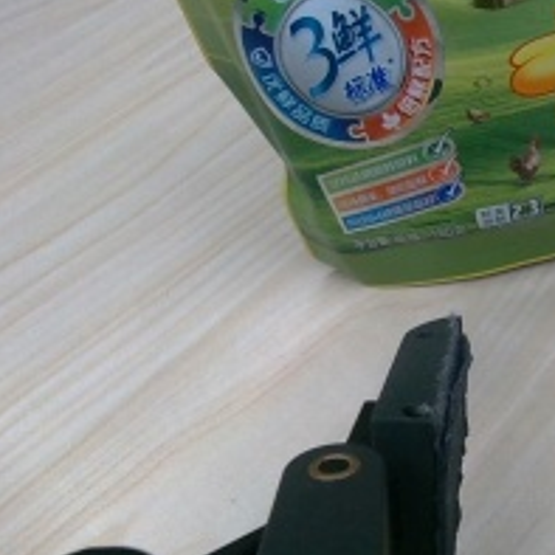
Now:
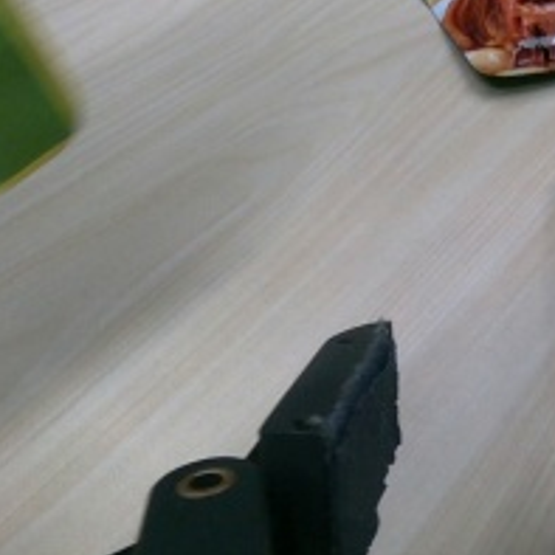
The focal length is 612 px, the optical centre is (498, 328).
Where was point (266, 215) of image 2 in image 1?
hidden
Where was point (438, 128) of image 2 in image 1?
out of view
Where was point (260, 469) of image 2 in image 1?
on the gripper
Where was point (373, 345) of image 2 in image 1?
on the gripper
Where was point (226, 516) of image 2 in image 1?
on the gripper
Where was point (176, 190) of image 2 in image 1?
[331, 349]
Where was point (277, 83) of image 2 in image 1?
hidden
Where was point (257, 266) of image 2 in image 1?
hidden
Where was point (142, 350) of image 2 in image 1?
out of view
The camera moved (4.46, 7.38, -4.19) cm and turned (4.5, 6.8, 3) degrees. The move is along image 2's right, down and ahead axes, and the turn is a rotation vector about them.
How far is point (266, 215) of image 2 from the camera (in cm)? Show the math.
In image 1: hidden, so can't triangulate
Depth by eye: about 21.2 cm
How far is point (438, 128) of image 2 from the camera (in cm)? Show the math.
In image 1: out of view, so can't triangulate
Depth by eye: about 24.0 cm
